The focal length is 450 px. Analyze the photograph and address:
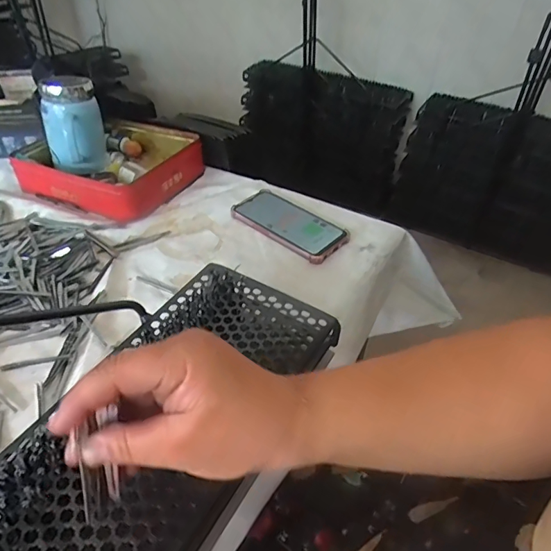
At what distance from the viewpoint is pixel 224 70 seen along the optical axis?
169.3 cm

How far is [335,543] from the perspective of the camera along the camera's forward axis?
0.35 m

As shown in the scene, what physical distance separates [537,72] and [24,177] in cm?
127.9

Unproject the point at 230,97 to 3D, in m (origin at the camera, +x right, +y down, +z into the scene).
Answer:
(-0.170, -0.677, 1.696)

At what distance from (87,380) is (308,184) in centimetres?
163.0

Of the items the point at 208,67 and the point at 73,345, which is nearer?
the point at 73,345

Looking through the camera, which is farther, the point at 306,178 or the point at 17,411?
the point at 306,178

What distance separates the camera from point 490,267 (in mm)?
1465

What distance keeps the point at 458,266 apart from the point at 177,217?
1.12 m

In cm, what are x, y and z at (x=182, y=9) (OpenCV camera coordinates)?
(-34.0, -97.6, 163.5)

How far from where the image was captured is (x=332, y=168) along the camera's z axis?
167.3cm

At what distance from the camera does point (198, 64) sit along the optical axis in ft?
5.75

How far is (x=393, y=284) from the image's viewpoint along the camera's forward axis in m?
0.69

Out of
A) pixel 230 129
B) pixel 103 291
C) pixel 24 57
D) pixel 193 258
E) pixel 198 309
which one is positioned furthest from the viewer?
pixel 24 57

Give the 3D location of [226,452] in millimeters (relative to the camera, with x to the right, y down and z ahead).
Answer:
(-26, 94, 236)

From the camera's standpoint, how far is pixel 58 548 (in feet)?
0.86

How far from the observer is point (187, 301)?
1.341ft

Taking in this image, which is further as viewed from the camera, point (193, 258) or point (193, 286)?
point (193, 258)

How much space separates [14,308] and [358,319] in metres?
0.39

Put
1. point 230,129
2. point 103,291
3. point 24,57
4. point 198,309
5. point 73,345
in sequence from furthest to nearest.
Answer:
point 24,57 → point 230,129 → point 103,291 → point 73,345 → point 198,309

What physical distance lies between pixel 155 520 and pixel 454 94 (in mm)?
1561

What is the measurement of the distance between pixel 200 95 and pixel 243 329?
1691 millimetres

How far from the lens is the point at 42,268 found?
525 millimetres
